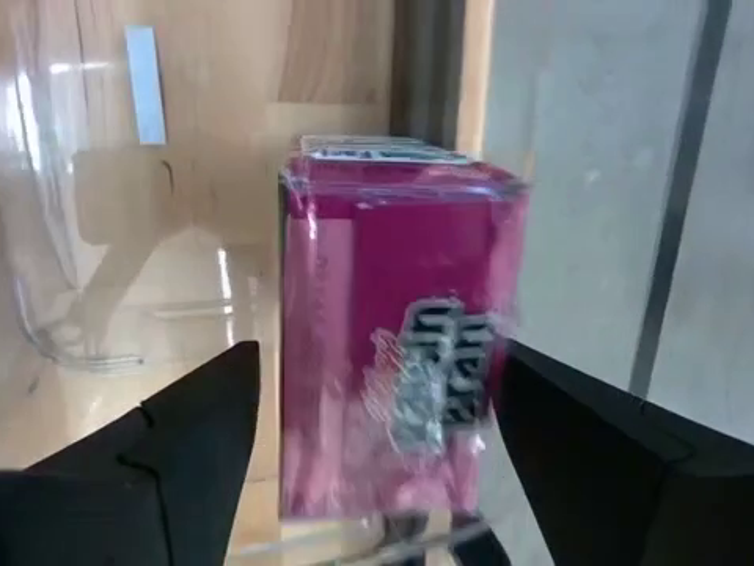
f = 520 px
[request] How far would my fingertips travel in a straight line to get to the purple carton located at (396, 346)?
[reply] 2.1 cm
